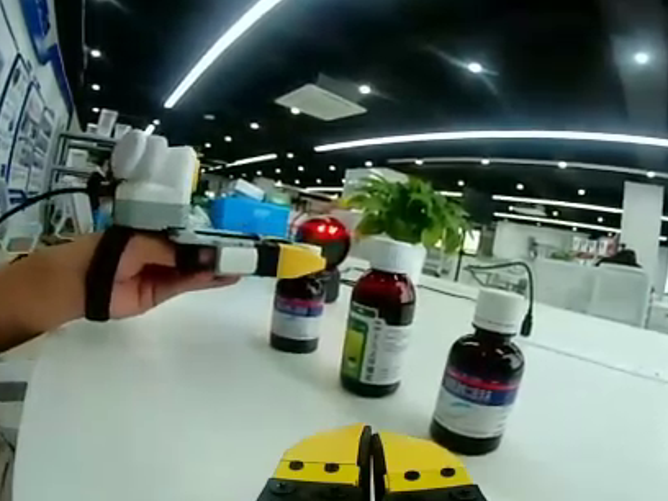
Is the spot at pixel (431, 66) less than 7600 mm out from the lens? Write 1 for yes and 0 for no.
1
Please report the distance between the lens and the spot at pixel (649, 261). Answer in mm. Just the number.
3433
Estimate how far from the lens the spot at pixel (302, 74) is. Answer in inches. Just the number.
153.8
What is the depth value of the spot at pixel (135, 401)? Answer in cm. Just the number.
18.1
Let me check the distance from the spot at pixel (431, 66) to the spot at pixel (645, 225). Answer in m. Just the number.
3.861
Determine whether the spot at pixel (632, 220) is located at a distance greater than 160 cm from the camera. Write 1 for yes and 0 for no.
1
